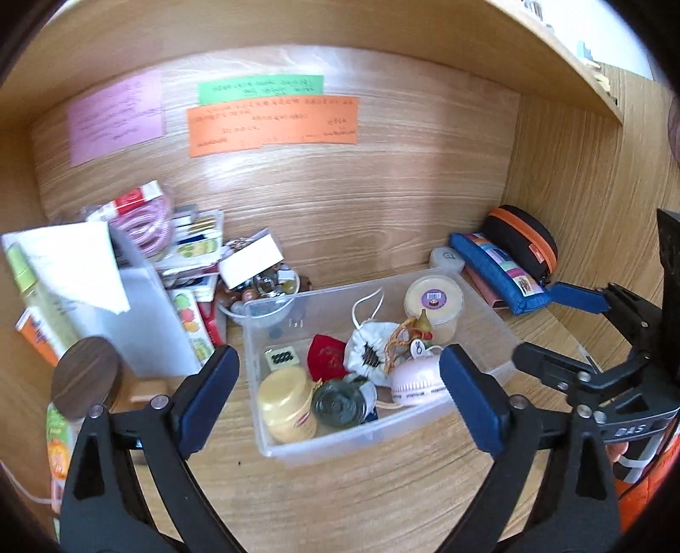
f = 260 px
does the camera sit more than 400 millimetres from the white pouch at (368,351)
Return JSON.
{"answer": false}
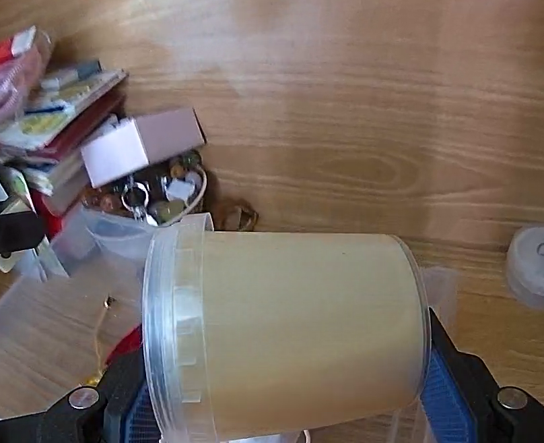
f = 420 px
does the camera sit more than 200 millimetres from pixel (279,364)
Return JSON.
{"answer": false}
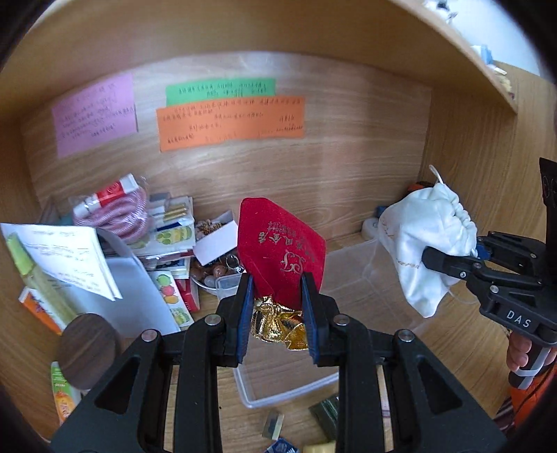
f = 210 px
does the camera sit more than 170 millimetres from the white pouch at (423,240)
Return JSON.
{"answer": false}
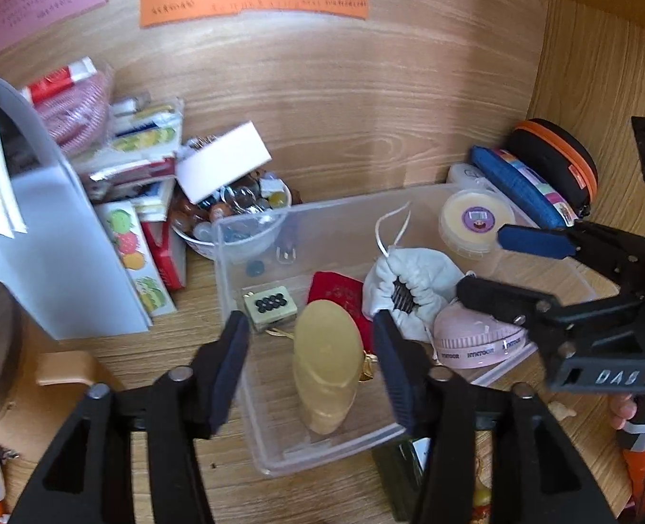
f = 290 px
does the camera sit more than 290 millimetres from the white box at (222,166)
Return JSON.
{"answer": false}
